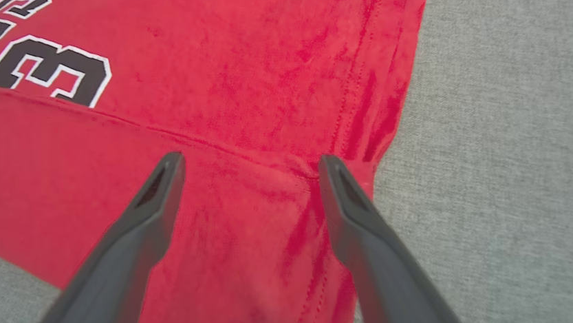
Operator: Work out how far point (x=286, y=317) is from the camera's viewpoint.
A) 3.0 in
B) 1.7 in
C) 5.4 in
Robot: C
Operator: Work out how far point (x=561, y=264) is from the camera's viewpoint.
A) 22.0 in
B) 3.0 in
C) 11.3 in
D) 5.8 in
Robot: D
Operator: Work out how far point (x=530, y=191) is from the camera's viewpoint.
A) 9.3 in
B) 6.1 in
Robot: B
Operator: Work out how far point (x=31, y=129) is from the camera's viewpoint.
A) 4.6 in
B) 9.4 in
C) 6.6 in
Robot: C
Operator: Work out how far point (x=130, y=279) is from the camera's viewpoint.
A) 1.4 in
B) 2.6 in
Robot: B
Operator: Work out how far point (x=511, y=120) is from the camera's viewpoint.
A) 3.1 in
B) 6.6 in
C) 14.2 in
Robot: B
